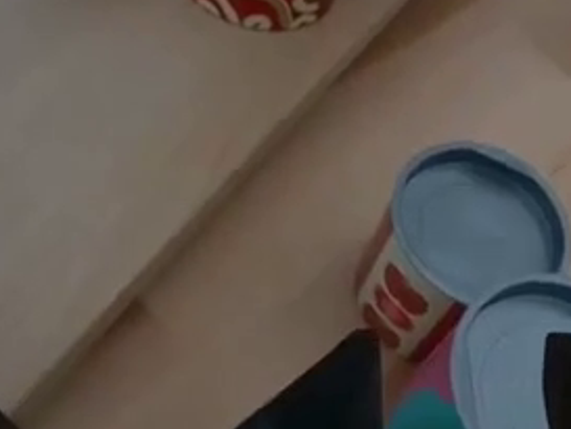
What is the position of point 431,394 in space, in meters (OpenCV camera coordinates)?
(0.039, 0.048, 0.174)

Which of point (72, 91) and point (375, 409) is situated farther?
point (72, 91)

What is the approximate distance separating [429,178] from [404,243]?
0.03m

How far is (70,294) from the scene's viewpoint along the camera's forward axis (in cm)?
20.0

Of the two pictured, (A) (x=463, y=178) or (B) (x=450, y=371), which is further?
(A) (x=463, y=178)

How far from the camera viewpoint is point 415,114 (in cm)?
31.3

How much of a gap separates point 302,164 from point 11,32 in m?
0.11

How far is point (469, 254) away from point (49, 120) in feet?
0.45

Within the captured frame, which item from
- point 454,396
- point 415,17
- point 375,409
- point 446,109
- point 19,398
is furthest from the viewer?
point 415,17

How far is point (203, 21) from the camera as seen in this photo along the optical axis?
0.853ft

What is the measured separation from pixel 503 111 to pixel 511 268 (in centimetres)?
13.5

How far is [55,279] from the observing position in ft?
0.66

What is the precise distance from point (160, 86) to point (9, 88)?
0.04 meters

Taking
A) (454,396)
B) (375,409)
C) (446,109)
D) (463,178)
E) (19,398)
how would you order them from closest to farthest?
1. (375,409)
2. (454,396)
3. (19,398)
4. (463,178)
5. (446,109)

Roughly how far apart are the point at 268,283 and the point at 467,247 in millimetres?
80

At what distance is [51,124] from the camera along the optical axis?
22.8cm

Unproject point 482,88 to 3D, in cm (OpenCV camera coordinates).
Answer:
(9.8, -6.2, 32.8)

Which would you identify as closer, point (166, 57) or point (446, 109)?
point (166, 57)

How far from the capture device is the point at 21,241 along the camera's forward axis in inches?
8.10

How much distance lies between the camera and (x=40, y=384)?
0.619 ft

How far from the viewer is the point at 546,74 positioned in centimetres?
34.1

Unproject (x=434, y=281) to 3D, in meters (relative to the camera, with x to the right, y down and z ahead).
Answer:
(0.046, 0.021, 0.205)

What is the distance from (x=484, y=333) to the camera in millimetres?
173
